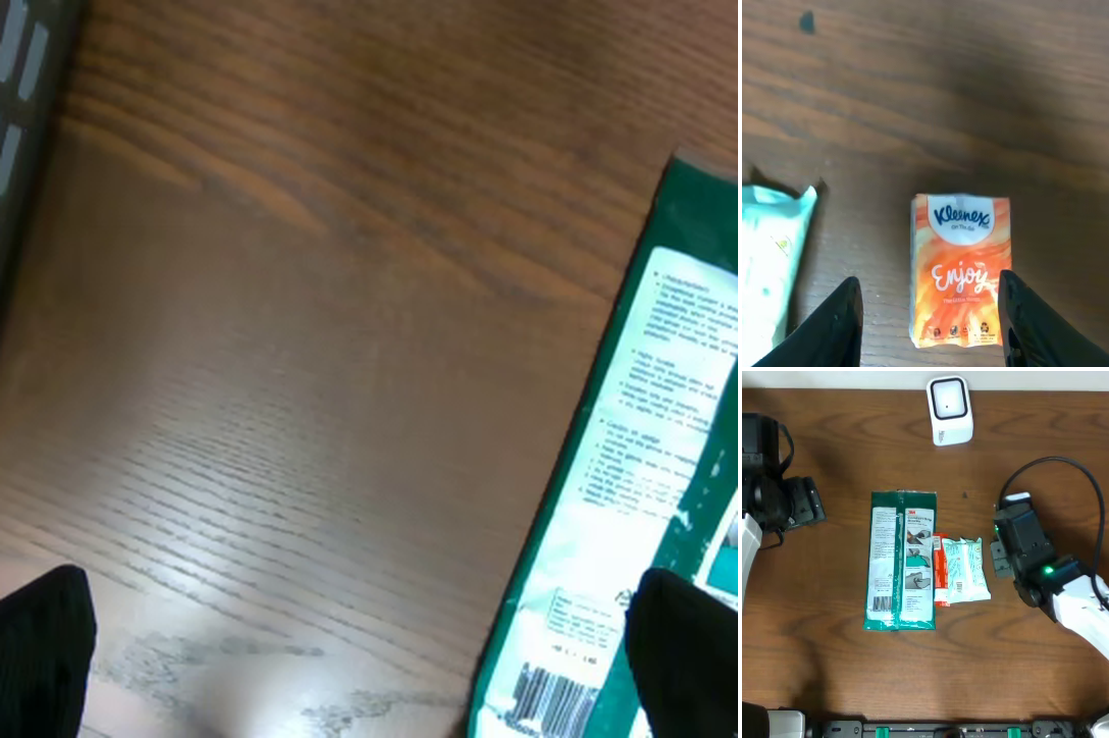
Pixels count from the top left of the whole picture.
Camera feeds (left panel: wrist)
Counting only the direction the gripper points, the green glove pack near (720, 472) is ahead of the jaw tips by 172 millimetres.
The sideways correction needed to align the end effector with the green glove pack near (720, 472) is 161 millimetres right.
